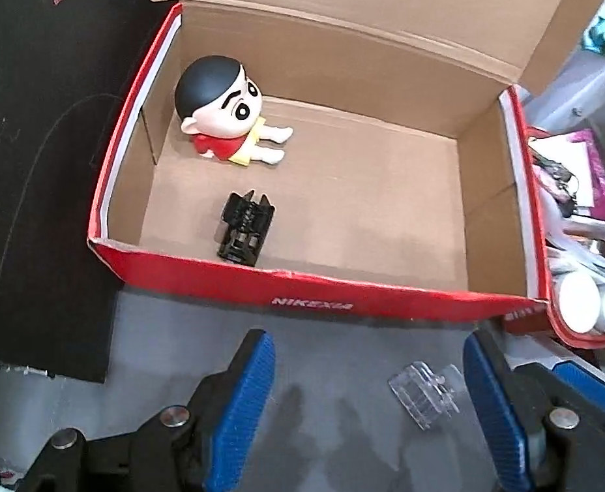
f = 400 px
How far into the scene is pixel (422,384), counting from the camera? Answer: 11.1 inches.
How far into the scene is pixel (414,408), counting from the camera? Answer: 11.8 inches.
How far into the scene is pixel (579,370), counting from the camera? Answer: 6.0 inches.
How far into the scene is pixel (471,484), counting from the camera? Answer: 11.2 inches.
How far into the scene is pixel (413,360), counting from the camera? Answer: 12.8 inches.
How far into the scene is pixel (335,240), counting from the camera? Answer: 13.7 inches.
